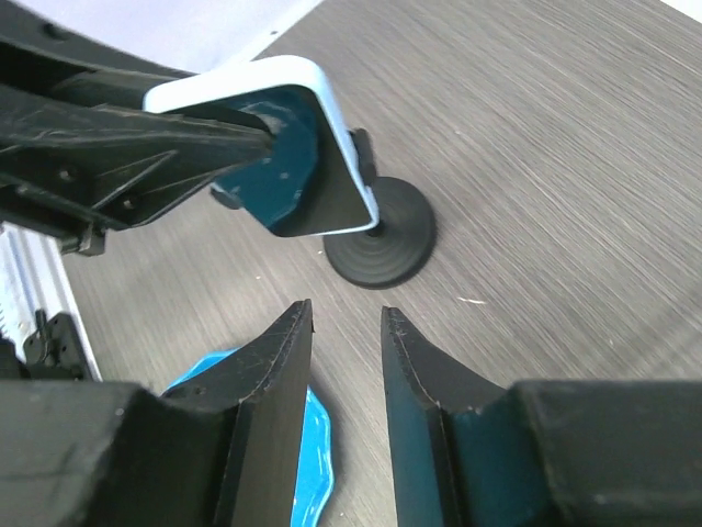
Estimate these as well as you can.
Query: Which sits closer to the camera, the spot at pixel 490,200 or the spot at pixel 250,41, in this frame?
Result: the spot at pixel 490,200
Query: Is the spot at pixel 133,366 more distant from the camera than 21 cm?
Result: yes
Query: Of the two, the spot at pixel 293,240 and the spot at pixel 623,250, which one is farther back?
Result: the spot at pixel 293,240
Query: In this picture, how far from the camera is the spot at pixel 591,312? Report lengths in cm.
Result: 34.7 cm
Query: What's the depth of the spot at pixel 508,290 in this frame? Report lengths in cm.
Result: 37.3 cm
Query: Estimate the true distance between the spot at pixel 133,366 and the spot at pixel 623,250. Report lengths in cm.
Result: 49.9 cm
Query: how far is the spot at pixel 490,200 from the spot at pixel 250,41 in real life
Report lengths in cm.
Result: 43.8 cm
